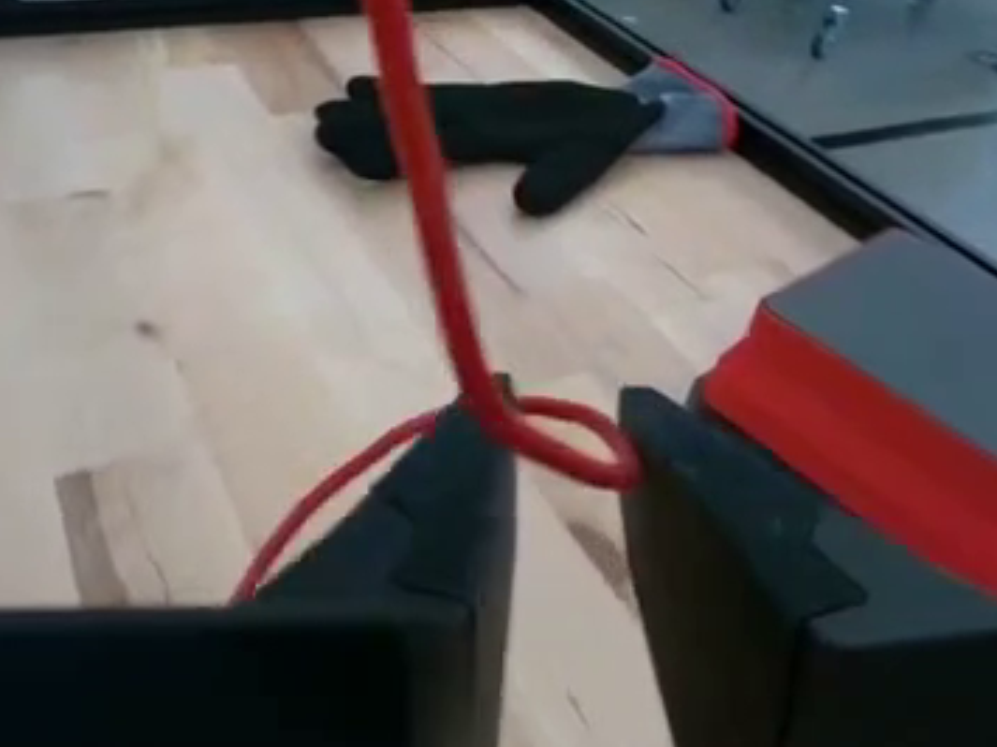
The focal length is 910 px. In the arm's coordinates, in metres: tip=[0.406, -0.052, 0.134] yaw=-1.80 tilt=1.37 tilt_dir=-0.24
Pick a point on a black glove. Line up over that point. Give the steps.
Black glove: pixel (557, 127)
Spot straight below the gripper: below the picture
Error right in the picture: about 0.033 m
Error up in the picture: about 0.344 m
Picture right, in the arm's axes = (cos(yaw), sin(yaw)) = (cos(-1.80), sin(-1.80)) = (-0.227, -0.974)
Picture up, in the arm's axes = (-sin(yaw), cos(yaw)) = (0.974, -0.227)
Move = error right * picture right + error up * picture up = 0.033 * (-0.227, -0.974) + 0.344 * (0.974, -0.227) = (0.328, -0.110) m
New position = tip + move = (0.406, -0.052) + (0.328, -0.110) = (0.734, -0.162) m
Distance to move = sqrt(0.328^2 + (-0.110)^2) = 0.346 m
Lined up before moving (within 0.02 m)? 0.346 >= 0.02, so no
